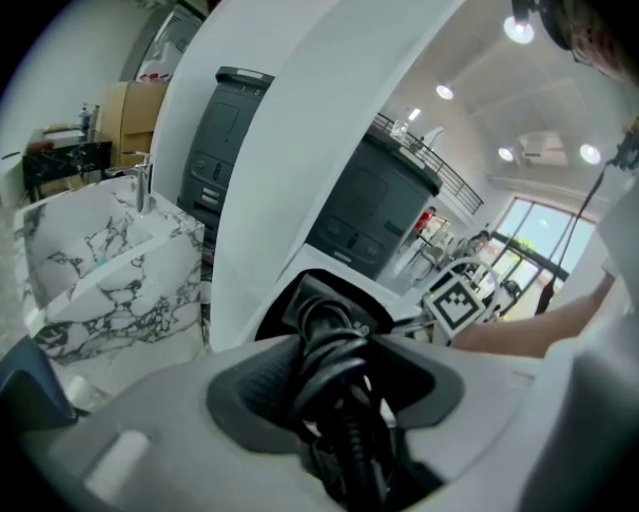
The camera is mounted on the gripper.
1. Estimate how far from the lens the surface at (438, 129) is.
~151.0in
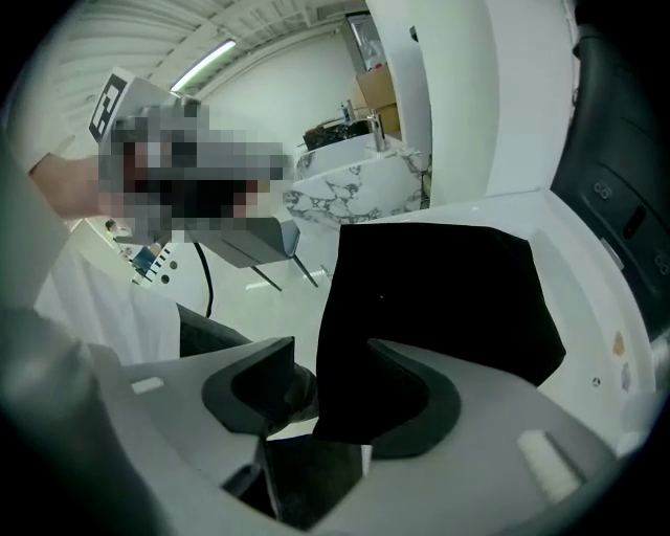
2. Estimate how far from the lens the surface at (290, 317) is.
~48.5in
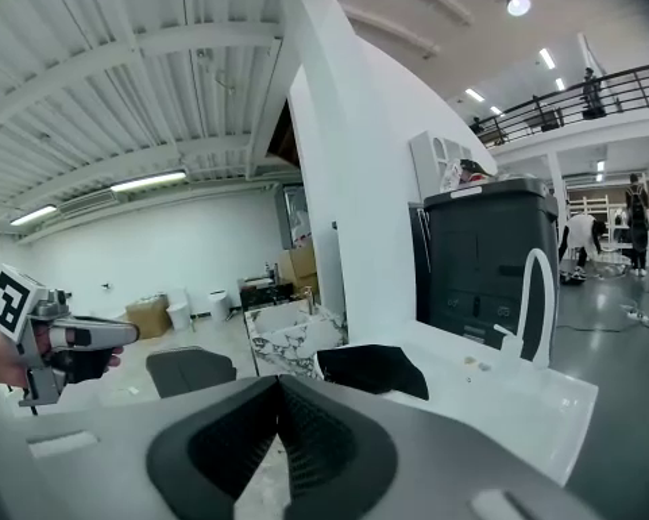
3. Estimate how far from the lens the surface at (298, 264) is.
~71.8in
